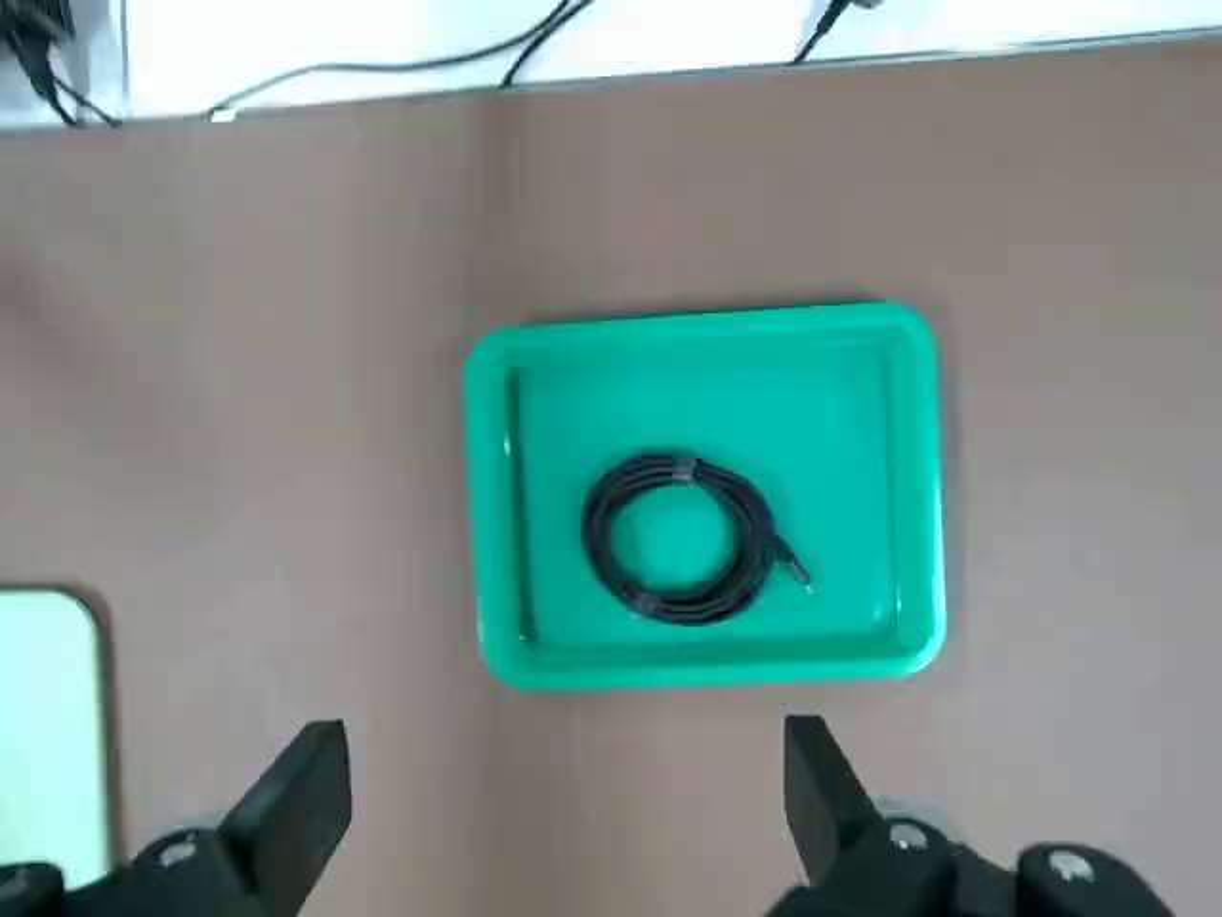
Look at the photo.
| the green tray near x=812, y=402 span across | 13.3 inches |
| the green tray near x=812, y=402 distance from lens | 21.5 inches |
